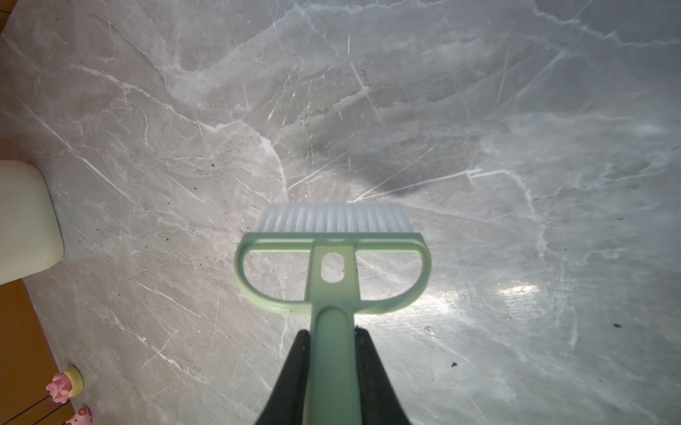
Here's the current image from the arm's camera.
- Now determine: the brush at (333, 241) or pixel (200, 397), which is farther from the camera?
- pixel (200, 397)
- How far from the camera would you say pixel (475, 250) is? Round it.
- roughly 17 centimetres
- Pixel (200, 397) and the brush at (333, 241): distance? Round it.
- roughly 37 centimetres
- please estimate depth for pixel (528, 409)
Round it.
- roughly 18 centimetres
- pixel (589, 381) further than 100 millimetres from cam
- yep
